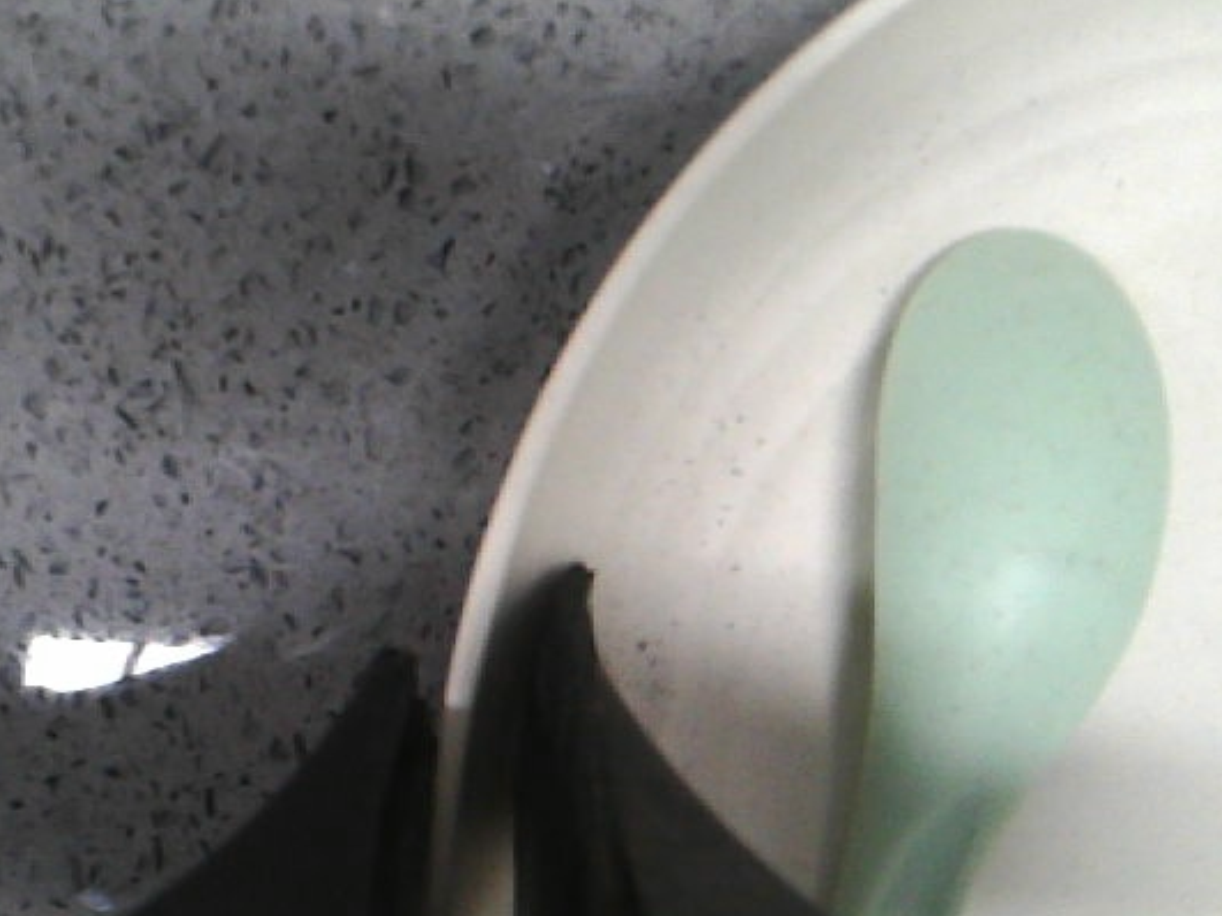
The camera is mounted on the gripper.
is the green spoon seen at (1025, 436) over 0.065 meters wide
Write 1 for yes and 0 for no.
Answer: 0
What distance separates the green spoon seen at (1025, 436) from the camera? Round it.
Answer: 0.14 meters
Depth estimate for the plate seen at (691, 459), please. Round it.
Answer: 0.14 meters
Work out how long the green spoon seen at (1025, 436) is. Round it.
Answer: 0.08 meters
